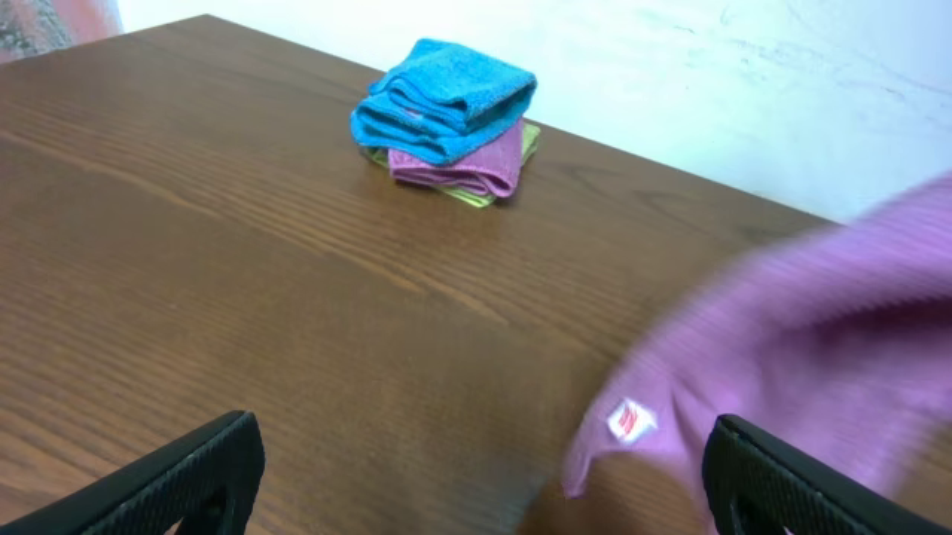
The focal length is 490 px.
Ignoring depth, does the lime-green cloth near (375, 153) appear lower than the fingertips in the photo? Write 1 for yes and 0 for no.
0.
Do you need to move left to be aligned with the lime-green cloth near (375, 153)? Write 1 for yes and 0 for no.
1
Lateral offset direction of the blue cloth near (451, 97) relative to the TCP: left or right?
Left.
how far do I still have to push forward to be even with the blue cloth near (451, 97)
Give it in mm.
334 millimeters.
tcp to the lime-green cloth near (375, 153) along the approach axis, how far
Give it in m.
0.360 meters.
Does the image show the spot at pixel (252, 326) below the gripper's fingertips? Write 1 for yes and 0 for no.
0.
